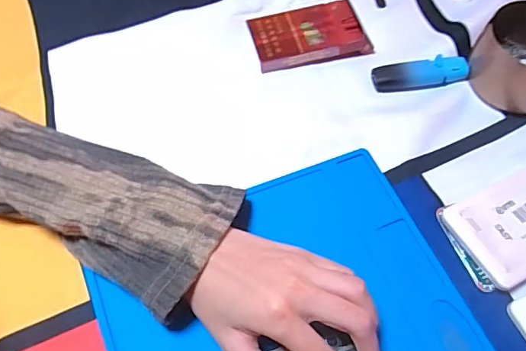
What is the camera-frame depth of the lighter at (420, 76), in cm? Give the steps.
Edge pixels: (372, 83), (469, 65)
Physical size across the line of sight ≈ 8.7 cm
Size in the image = √((469 − 372)² + (83 − 65)²) = 99 px
Focal length ≈ 460 px
Depth = focal length × physical size ÷ size in the image = 460 × 8.7 ÷ 99 = 40.4 cm
